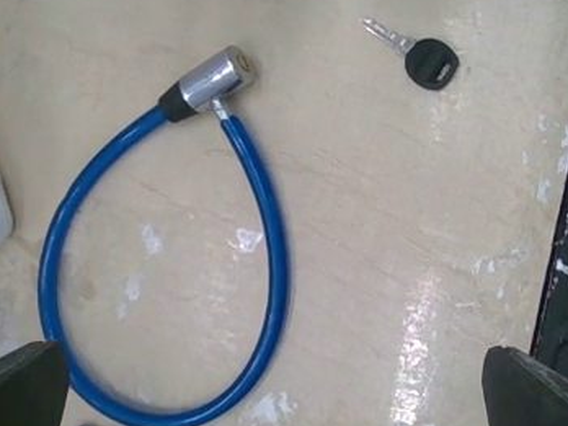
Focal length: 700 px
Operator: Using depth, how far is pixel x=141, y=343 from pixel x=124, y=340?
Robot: Around 1.3 cm.
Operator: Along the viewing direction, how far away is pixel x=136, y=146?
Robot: Depth: 46.9 cm.
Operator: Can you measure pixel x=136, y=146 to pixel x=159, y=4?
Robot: Roughly 9.2 cm in a straight line.
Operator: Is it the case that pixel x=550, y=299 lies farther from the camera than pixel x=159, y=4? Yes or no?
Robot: No.
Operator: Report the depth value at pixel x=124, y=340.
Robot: Its depth is about 47.9 cm.
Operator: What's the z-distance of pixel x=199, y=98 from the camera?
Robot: Approximately 42.9 cm.
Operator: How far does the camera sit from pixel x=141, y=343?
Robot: 47.5 cm.
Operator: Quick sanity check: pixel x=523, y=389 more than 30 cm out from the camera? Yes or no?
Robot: No.
